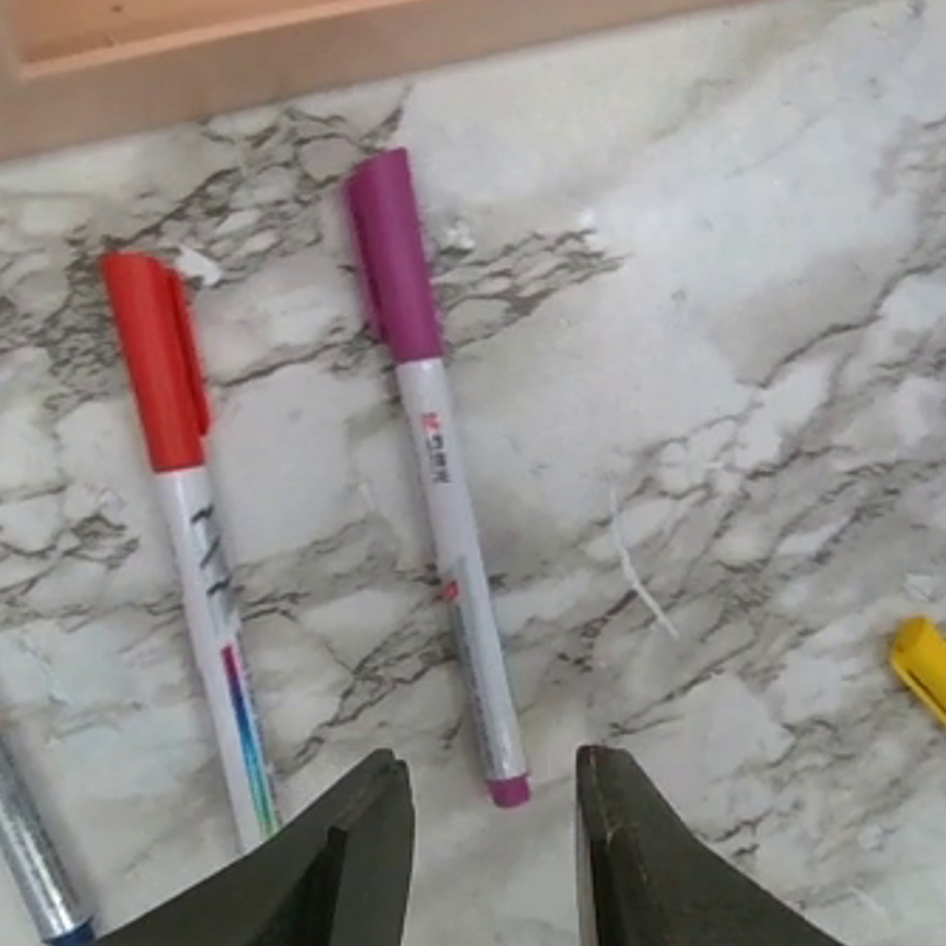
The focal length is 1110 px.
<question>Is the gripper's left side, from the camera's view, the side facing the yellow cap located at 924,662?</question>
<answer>no</answer>
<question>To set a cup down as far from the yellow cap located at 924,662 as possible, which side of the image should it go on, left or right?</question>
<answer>left</answer>
